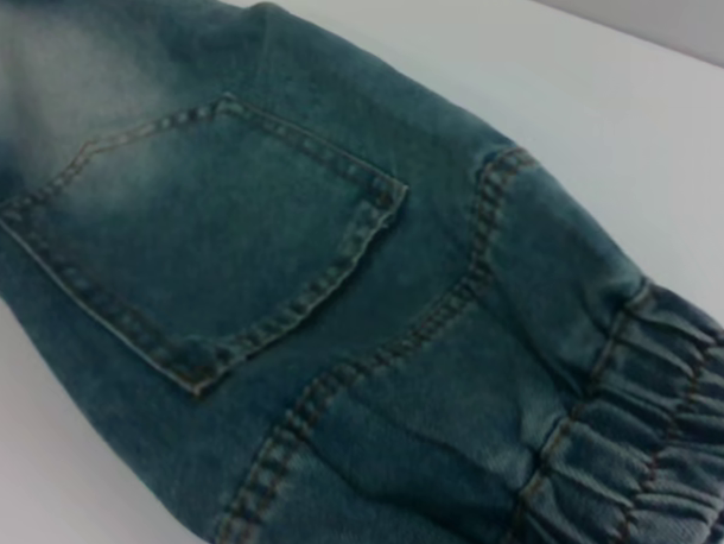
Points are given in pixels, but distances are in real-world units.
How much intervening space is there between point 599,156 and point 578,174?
13mm

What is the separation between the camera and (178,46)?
0.337 meters

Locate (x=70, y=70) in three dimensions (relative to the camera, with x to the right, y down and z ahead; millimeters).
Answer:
(-136, -94, 341)

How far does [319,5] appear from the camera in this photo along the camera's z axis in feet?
1.186

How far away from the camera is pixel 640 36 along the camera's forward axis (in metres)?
0.332

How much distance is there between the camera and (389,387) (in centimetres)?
24.3

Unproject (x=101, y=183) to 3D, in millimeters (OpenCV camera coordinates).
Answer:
(-111, -38, 309)

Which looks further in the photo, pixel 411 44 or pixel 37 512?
pixel 411 44

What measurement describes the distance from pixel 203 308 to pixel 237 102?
102 millimetres

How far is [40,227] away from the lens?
0.301m

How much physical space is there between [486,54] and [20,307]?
0.229 metres

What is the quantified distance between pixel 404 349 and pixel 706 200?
13.8cm

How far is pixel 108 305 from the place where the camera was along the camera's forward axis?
0.277 metres

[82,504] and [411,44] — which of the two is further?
[411,44]

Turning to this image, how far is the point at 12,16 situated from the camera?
1.170 ft

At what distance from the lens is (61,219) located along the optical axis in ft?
0.993

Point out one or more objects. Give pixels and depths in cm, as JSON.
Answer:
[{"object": "stitched patch pocket", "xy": [211, 248], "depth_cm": 28.7}]
